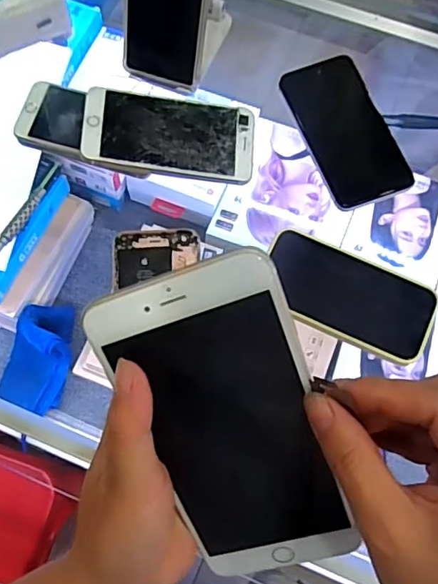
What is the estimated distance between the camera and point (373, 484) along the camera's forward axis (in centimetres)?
18.6

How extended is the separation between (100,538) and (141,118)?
0.39 meters

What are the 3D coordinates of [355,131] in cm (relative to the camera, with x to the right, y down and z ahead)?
(12.7, -14.8, 53.2)

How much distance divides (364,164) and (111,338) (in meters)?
0.38

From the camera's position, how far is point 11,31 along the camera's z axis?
538mm

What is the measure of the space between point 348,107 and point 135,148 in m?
0.21

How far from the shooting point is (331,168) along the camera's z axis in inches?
20.44

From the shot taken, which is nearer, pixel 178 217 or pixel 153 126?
pixel 153 126

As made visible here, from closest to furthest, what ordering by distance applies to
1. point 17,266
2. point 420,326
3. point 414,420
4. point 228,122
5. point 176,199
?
1. point 414,420
2. point 420,326
3. point 228,122
4. point 17,266
5. point 176,199

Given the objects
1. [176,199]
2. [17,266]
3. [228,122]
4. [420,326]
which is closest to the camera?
[420,326]

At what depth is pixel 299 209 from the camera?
76.6cm

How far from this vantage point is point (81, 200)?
76.0 centimetres

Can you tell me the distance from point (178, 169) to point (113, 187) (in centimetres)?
28.1

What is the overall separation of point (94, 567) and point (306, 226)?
61.6 cm

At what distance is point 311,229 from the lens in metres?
0.76

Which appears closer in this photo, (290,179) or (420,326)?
(420,326)

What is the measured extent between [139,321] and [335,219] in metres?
0.60

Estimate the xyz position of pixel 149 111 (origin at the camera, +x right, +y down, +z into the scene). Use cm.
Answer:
(-6.4, -16.2, 50.5)

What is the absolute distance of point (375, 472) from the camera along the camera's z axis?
0.19 m

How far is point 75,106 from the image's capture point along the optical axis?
0.52 meters

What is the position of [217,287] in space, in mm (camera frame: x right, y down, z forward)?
(-1, -1, 199)

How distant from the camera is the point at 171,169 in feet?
1.63

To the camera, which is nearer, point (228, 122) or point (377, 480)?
point (377, 480)
